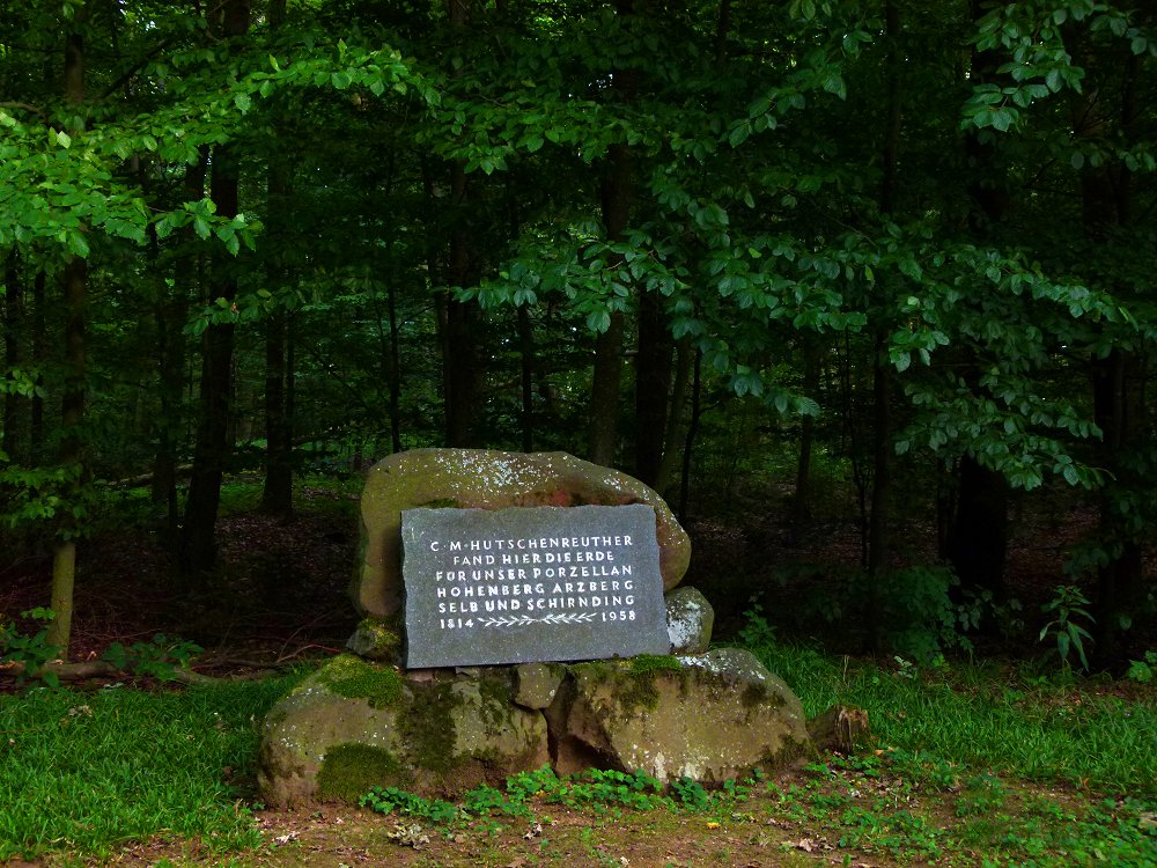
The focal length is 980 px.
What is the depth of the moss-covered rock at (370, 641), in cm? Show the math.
Edges: (348, 638), (402, 649)
Real size ≈ 28.6 cm
Size in the image = sqrt((402 - 348)^2 + (649 - 638)^2) = 55 px
Distance = focal length * real size / size in the image = 980 * 28.6 / 55 = 509.6 cm
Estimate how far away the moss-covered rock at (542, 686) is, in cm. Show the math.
Edges: (514, 673), (565, 673)
Real size ≈ 26.3 cm
Size in the image = 565 - 514 = 51 px
Distance = focal length * real size / size in the image = 980 * 26.3 / 51 = 505.4 cm
